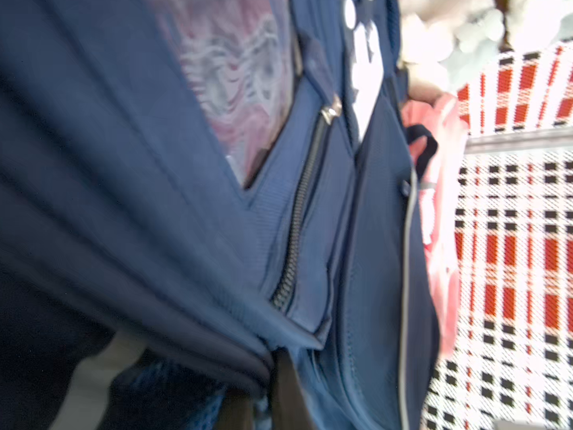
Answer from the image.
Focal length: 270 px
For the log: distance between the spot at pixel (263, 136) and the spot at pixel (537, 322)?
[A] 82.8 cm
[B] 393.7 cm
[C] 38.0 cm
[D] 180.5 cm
A

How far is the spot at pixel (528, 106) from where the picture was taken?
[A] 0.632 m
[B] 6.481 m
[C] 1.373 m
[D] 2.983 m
A

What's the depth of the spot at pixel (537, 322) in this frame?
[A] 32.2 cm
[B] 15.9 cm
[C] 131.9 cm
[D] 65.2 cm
D

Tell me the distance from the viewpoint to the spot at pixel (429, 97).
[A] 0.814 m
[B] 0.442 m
B

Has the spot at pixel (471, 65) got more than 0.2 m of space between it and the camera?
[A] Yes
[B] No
A

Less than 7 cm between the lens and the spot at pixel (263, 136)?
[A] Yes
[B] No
B

